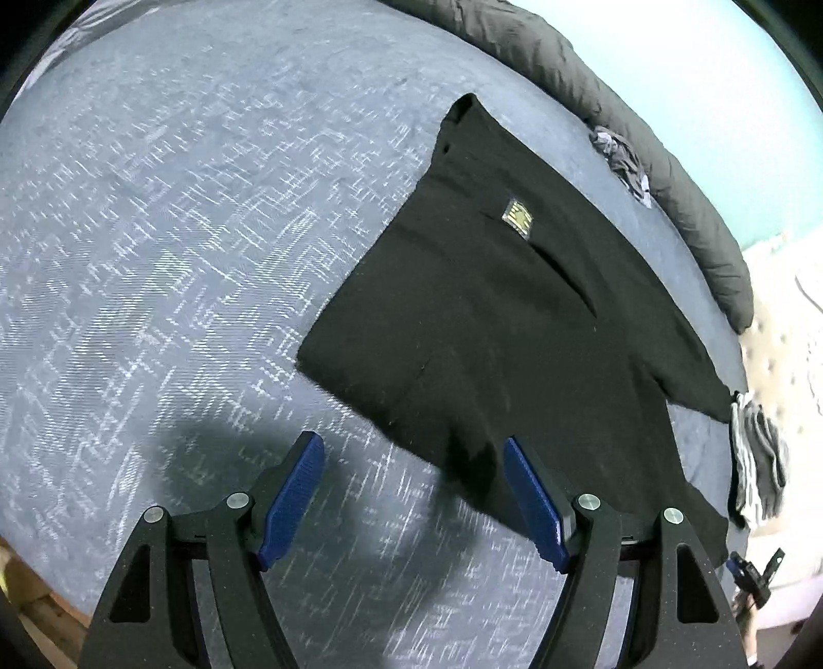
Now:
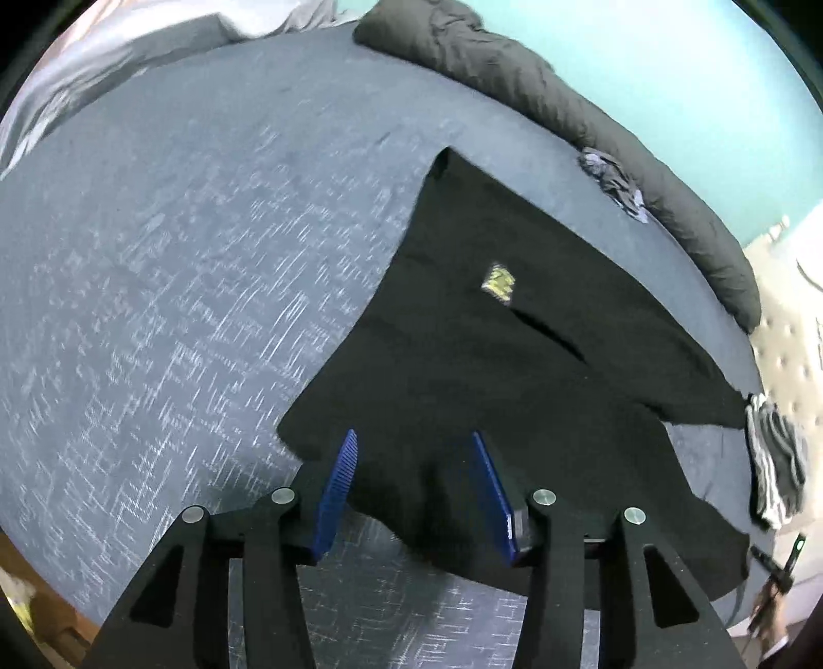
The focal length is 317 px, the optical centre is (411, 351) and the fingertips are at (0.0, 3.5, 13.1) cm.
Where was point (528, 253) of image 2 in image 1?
[544, 200]
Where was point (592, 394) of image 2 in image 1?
[599, 346]
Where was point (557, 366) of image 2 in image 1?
[568, 309]
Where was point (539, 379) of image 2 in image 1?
[551, 317]
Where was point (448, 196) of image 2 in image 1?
[468, 138]
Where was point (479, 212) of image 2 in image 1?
[498, 155]
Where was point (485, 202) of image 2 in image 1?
[504, 149]
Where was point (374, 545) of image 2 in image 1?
[379, 495]
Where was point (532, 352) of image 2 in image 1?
[546, 289]
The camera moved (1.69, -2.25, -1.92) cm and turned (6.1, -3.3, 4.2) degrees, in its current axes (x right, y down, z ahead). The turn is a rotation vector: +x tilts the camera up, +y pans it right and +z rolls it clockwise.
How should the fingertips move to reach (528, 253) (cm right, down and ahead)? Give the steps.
In image 1: (544, 200)
Lens distortion: too large to triangulate
Estimated depth ≈ 28.7 cm
Right of the camera ≈ 11.4 cm
Down from the camera ≈ -9.5 cm
Offset = (right, down, depth) - fingertips = (11.4, -9.5, 28.7) - (0.0, 3.5, 13.1) = (11.4, -13.0, 15.6) cm
Between the fingers? no
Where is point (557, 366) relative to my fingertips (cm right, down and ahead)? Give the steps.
In image 1: (568, 309)
Lens distortion: too large to triangulate
Estimated depth ≈ 23.4 cm
Right of the camera ≈ 11.6 cm
Down from the camera ≈ 1.2 cm
Offset = (right, down, depth) - fingertips = (11.6, 1.2, 23.4) - (0.0, 3.5, 13.1) = (11.6, -2.3, 10.3) cm
Between the fingers? no
